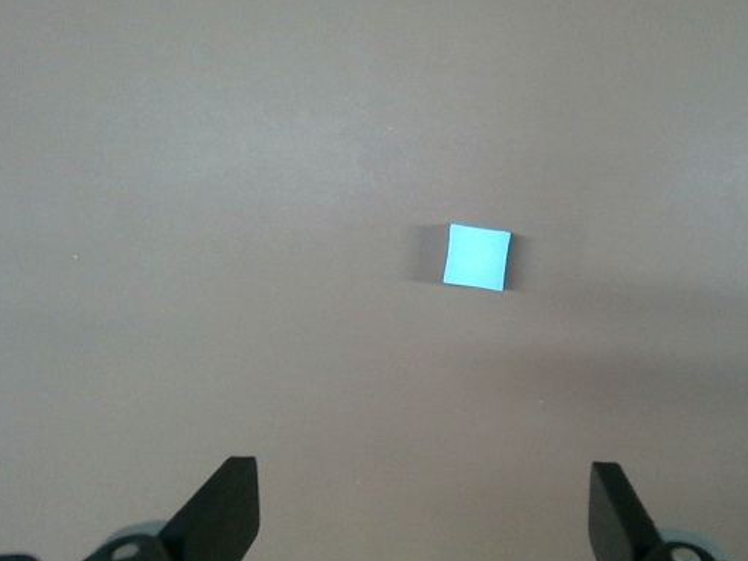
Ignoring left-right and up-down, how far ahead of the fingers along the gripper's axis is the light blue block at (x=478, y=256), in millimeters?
411 mm.
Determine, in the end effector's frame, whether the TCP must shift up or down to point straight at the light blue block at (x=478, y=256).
The gripper should go up.
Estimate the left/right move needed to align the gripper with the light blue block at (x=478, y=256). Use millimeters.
Best guess: 28 mm to the right.
